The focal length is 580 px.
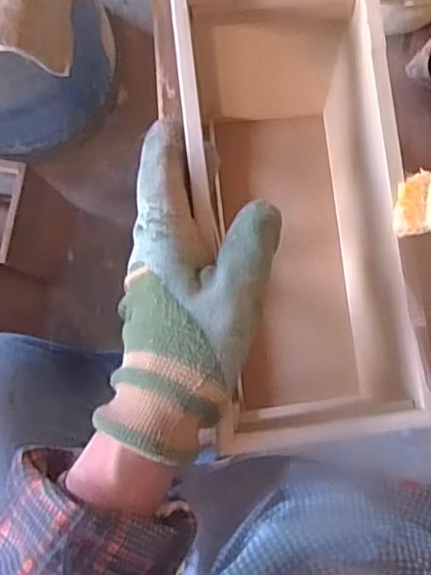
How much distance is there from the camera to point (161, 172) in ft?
1.074

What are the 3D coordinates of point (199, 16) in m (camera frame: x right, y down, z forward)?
(-0.008, -0.173, 0.380)

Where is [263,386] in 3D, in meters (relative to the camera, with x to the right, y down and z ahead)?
(0.044, 0.088, 0.515)

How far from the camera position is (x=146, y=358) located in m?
0.293

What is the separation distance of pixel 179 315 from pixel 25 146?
2.552ft

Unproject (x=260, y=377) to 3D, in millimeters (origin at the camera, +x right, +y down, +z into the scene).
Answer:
(42, 81, 517)

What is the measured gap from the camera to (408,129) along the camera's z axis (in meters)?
0.556

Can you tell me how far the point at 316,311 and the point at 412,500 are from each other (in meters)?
0.187

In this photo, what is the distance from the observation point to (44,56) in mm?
555

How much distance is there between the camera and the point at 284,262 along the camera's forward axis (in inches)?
20.94

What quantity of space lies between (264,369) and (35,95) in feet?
1.790

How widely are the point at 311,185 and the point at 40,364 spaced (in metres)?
0.285

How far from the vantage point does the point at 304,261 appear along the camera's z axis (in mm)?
529

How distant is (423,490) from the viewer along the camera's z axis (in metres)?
0.502

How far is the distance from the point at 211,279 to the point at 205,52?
20.5 cm

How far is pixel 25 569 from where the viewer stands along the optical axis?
281 mm

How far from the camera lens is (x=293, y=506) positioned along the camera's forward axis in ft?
1.629

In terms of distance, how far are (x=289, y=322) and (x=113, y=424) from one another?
260mm
